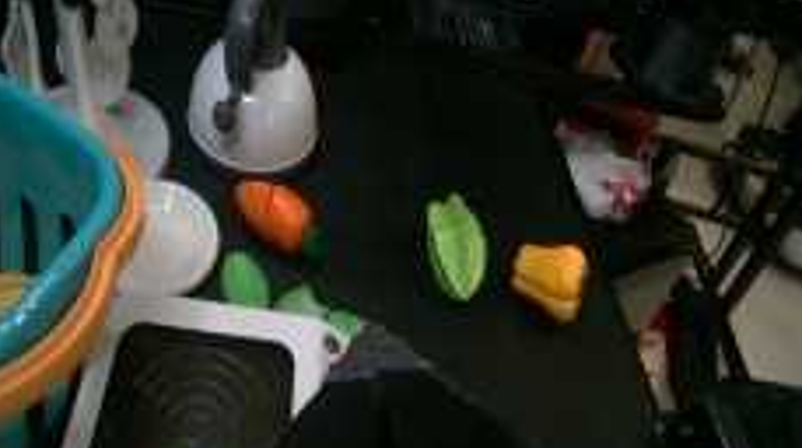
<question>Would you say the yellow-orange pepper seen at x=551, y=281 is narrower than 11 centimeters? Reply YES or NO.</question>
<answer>YES</answer>
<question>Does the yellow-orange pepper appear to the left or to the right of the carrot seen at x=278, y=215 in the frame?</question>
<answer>right</answer>
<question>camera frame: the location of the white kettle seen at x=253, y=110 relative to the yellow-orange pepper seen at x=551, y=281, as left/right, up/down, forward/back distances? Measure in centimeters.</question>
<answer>24.0 centimeters to the left, 10.8 centimeters up, 2.6 centimeters forward</answer>
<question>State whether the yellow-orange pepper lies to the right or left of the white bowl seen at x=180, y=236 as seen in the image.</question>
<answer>right</answer>
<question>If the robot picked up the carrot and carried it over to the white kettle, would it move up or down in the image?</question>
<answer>up</answer>
